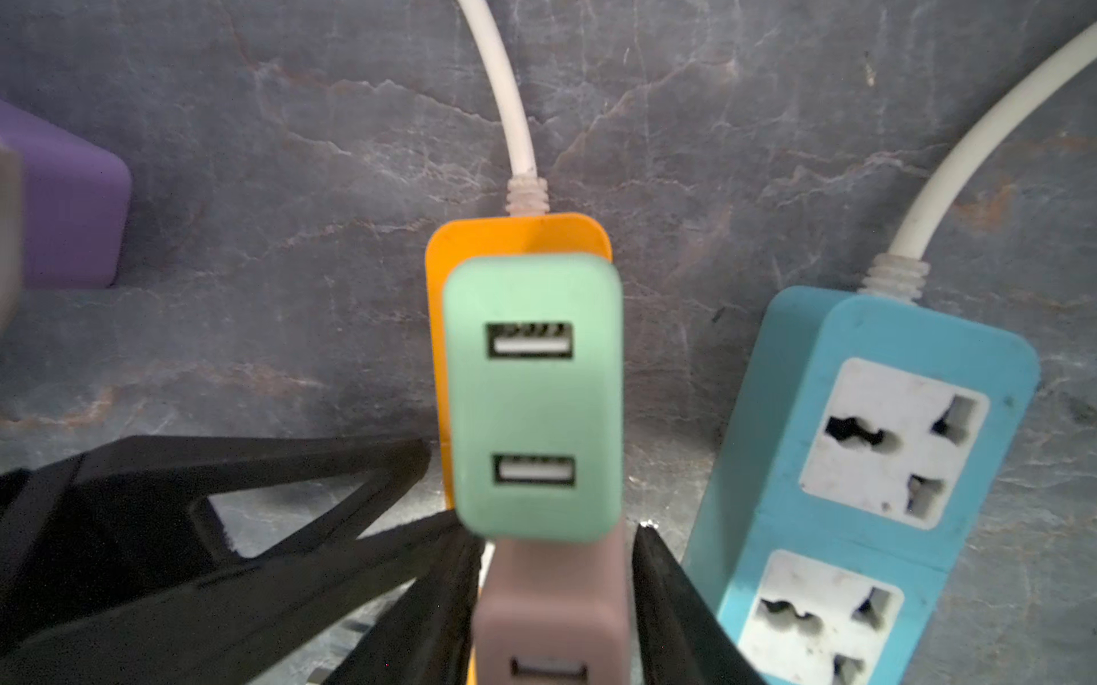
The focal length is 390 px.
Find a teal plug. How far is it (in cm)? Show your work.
Position in the image: (531, 310)
Edge pixels: (532, 254), (532, 538)
Size in the image = 538 − 254 = 284 px
True size ≈ 3.9 cm
Depth = focal length × true size / size in the image = 390 × 3.9 / 284 = 5.4 cm
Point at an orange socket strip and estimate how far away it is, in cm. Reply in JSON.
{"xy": [466, 238], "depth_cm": 9.9}
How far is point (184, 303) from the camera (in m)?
0.147
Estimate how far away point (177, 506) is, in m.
0.099
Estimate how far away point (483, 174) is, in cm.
12.7
